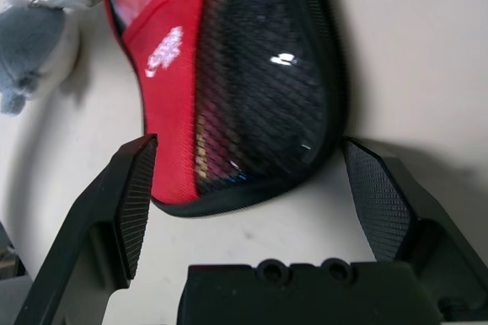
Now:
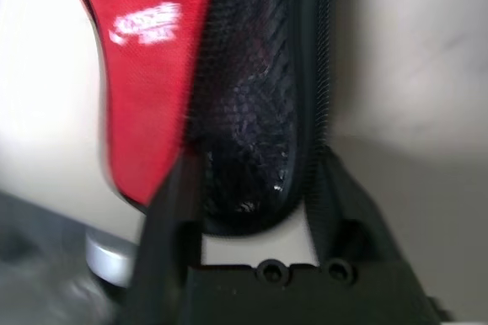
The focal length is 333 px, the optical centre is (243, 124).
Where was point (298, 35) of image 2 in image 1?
moved
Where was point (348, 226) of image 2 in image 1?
on the gripper
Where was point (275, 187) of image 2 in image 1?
moved
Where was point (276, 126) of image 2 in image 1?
moved
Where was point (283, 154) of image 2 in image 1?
moved
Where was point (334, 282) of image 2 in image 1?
on the gripper
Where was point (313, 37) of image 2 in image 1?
moved
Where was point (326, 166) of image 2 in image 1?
on the gripper
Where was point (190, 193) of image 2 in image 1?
on the gripper
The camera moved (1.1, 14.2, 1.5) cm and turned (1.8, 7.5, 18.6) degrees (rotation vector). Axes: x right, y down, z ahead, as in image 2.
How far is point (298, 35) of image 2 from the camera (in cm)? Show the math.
In image 1: it moved, so can't triangulate
Estimated depth ≈ 11.0 cm
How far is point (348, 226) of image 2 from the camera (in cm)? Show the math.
In image 1: it moves with the camera, so can't triangulate
Estimated depth ≈ 8.8 cm
